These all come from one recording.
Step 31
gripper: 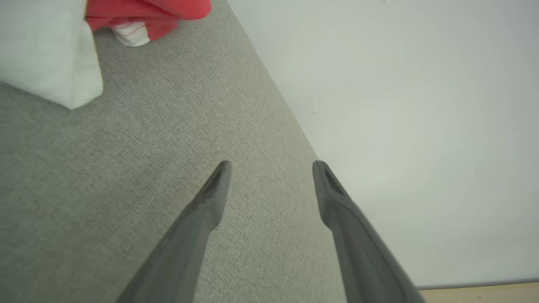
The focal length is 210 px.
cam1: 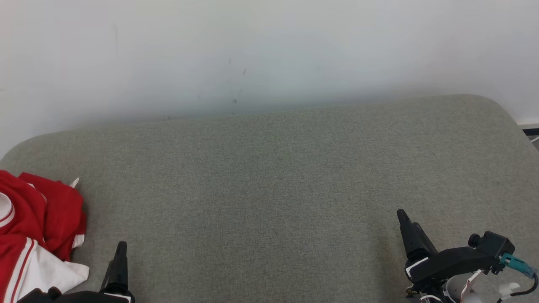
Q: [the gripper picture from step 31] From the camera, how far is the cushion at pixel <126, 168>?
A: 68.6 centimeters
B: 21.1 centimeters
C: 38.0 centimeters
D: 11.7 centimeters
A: D
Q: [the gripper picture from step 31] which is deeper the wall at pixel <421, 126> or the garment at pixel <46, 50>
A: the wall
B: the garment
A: A
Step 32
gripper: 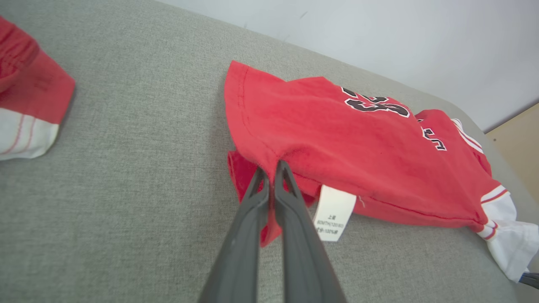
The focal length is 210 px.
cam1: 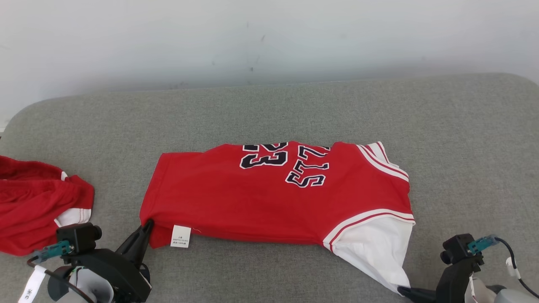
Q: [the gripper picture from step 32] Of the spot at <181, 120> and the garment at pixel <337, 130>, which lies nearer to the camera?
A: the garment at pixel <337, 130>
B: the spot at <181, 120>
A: B
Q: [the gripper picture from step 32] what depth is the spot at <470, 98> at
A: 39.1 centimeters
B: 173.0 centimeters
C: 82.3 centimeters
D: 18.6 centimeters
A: C
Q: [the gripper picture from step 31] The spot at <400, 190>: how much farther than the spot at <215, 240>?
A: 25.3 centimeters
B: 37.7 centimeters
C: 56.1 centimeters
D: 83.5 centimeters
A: C
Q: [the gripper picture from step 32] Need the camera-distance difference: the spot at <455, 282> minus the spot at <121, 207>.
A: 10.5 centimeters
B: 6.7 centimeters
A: B
